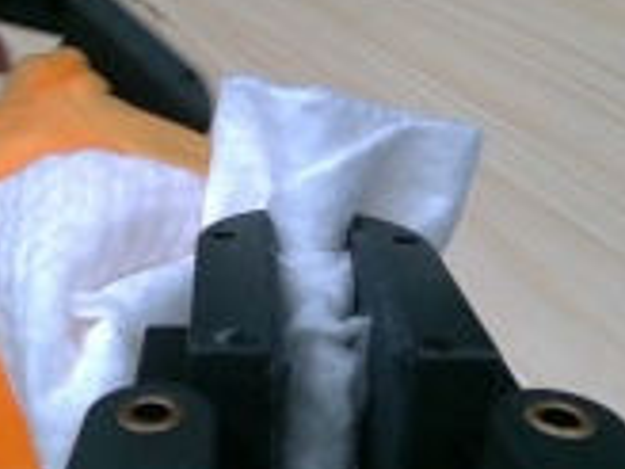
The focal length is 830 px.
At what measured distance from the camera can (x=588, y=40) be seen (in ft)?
1.20

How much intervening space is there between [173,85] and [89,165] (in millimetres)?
58

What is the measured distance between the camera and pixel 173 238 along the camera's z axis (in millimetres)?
120

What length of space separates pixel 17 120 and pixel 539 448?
0.12 metres

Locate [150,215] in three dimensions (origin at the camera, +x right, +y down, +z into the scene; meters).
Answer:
(-0.023, -0.003, 0.118)

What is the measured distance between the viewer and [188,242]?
0.12m

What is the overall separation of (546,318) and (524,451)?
8.13 inches

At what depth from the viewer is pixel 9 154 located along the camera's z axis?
5.61 inches

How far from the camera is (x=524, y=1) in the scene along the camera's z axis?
38.9 cm

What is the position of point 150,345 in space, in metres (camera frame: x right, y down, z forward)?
(-0.017, 0.011, 0.083)

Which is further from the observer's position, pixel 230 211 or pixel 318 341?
pixel 230 211

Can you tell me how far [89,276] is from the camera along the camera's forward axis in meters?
0.11

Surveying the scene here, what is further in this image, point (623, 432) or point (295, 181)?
point (295, 181)

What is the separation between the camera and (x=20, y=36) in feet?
1.28

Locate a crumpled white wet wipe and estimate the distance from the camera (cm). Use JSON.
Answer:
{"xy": [333, 196], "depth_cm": 11.2}

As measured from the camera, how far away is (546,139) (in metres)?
0.32

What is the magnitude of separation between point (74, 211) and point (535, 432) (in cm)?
7.0

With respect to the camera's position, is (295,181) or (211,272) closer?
(211,272)
